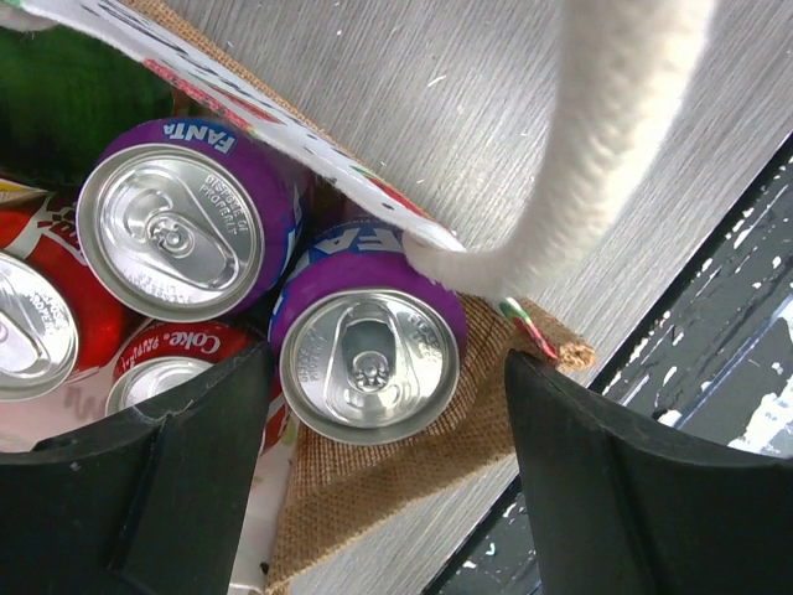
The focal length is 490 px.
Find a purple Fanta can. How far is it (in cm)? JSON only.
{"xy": [191, 207], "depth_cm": 14.1}
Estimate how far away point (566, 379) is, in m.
0.114
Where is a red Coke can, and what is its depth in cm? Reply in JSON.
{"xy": [37, 226], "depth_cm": 15.3}
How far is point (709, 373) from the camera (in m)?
0.306
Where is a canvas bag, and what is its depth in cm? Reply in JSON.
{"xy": [389, 476], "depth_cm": 16.0}
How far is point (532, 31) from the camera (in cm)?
23.0
